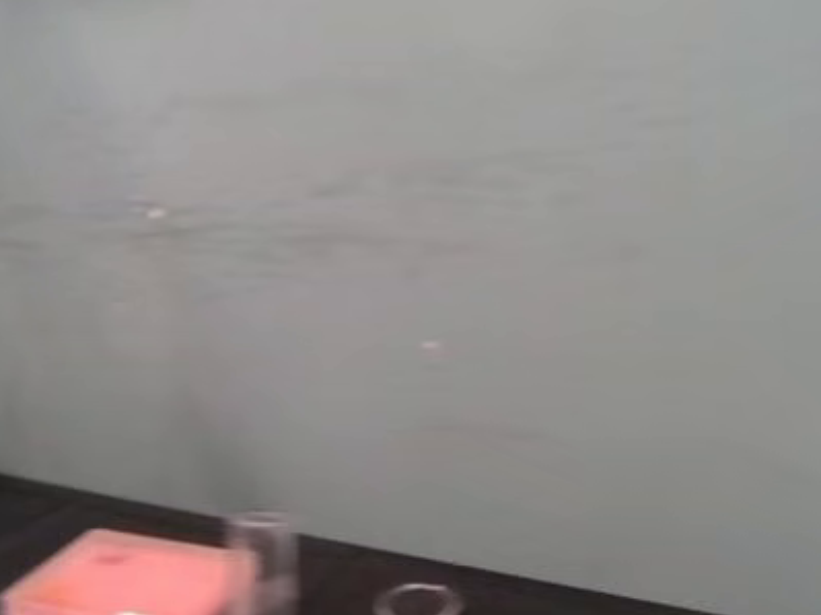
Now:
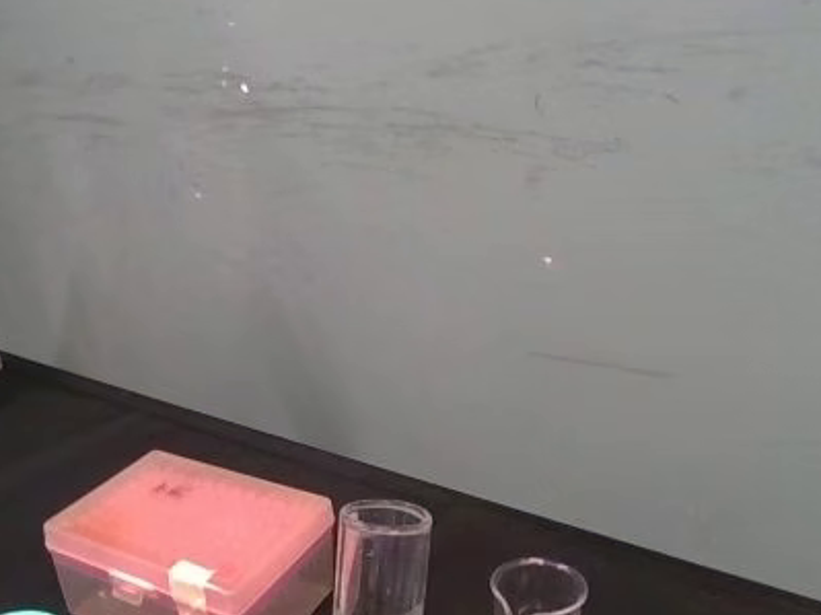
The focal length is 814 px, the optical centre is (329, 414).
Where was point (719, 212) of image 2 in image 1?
[563, 295]
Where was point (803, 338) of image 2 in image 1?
[644, 394]
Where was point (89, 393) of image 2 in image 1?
[30, 491]
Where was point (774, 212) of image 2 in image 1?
[605, 292]
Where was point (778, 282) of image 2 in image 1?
[618, 349]
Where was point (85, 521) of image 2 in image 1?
[35, 589]
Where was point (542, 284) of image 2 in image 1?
[428, 365]
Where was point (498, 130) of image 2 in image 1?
[377, 238]
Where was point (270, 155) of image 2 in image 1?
[183, 269]
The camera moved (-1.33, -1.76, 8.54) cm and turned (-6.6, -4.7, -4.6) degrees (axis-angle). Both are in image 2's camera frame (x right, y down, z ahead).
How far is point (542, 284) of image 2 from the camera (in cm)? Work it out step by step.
Same point in image 1: (428, 365)
Lens distortion: small
Without the rotation = (428, 365) rotated by (6.6, 4.7, 4.6) degrees = (506, 280)
Disparity in x = 506 − 542 = -36 px
Pixels from centre = 506 − 329 = 177 px
Depth = (focal length × move right − pixels from centre × move ahead) ÷ disparity = (814 × (-1.33) − 177 × 8.54) ÷ (-36) = (-1082.62 − 1511.58) ÷ (-36) = -2594.2 ÷ (-36) = 72.1 cm
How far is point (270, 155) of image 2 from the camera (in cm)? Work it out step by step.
Same point in image 1: (183, 269)
Lens distortion: small
Without the rotation = (183, 269) rotated by (6.6, 4.7, 4.6) degrees = (264, 163)
Disparity in y = 163 − 155 = 8 px, too small to triangulate
Depth by eye ≈ 81.8 cm
